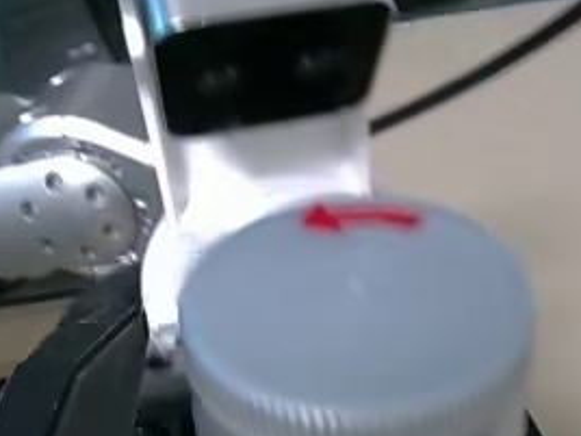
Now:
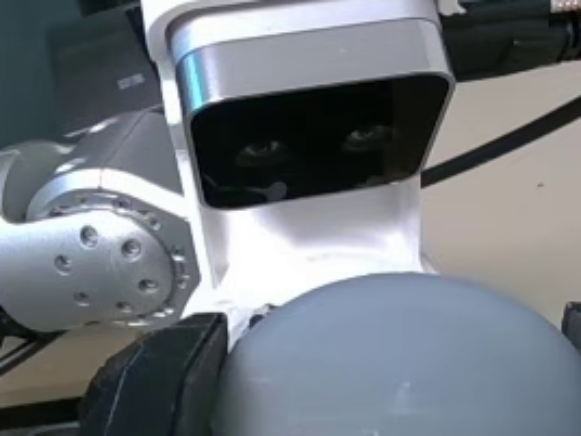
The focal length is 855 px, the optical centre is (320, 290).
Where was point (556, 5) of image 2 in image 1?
out of view
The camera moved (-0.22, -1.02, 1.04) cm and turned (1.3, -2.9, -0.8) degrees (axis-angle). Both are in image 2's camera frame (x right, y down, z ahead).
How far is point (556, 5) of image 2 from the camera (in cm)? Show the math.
In image 1: out of view, so can't triangulate
Estimated depth ≈ 14.1 cm
